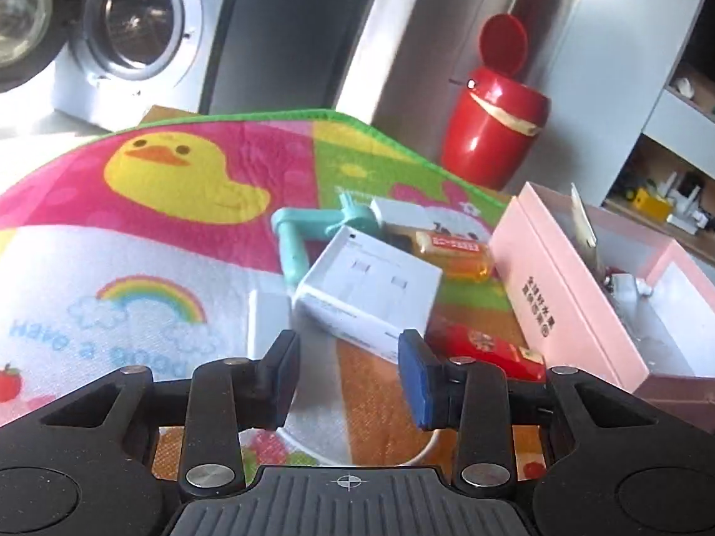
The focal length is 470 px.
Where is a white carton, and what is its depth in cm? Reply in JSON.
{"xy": [364, 289], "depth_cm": 24.6}
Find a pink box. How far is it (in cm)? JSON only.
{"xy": [687, 357], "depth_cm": 32.6}
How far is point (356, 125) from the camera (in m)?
0.484
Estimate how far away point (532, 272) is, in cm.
30.4
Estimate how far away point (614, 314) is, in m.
0.219
